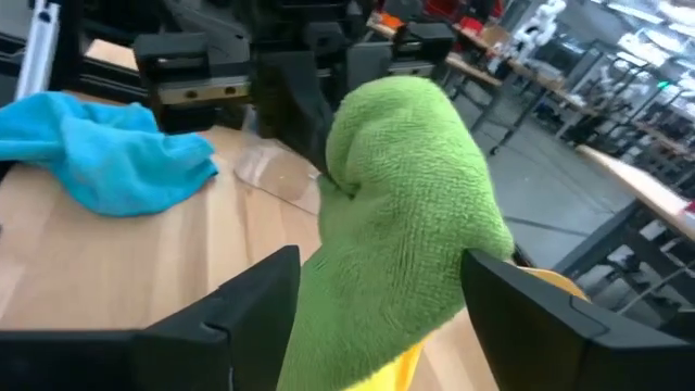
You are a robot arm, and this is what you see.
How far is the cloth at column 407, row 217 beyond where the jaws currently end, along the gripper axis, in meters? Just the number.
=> 0.009
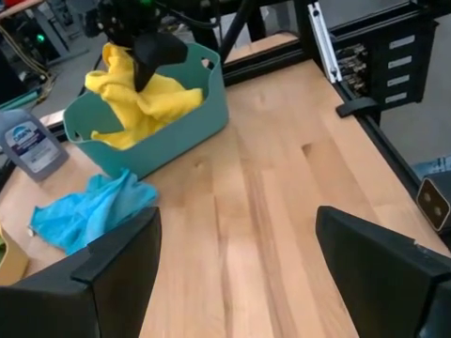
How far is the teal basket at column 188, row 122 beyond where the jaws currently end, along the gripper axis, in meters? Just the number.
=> 0.413
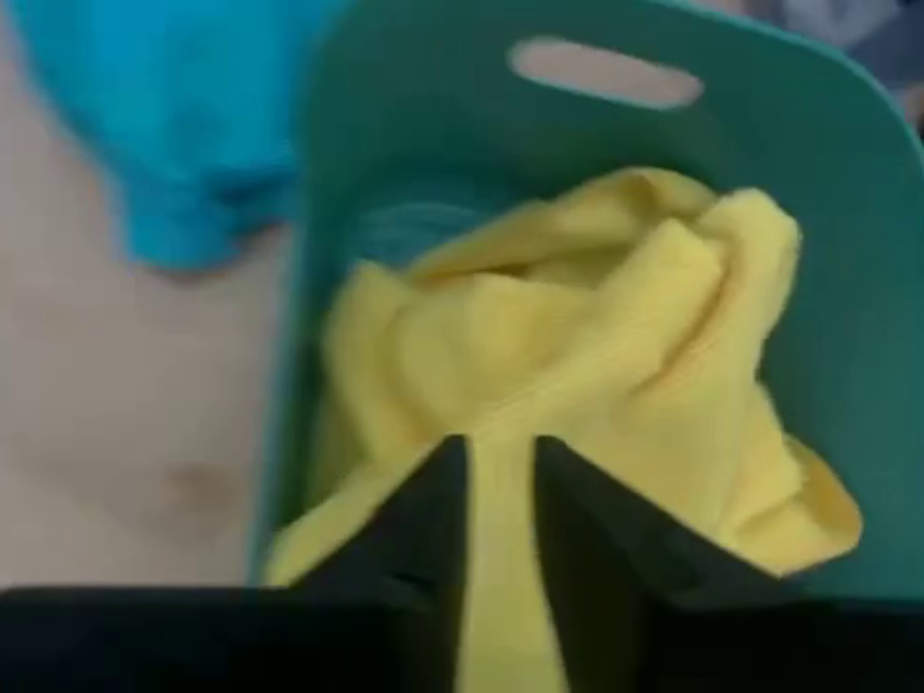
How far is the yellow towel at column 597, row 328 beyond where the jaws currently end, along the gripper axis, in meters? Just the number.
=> 0.050
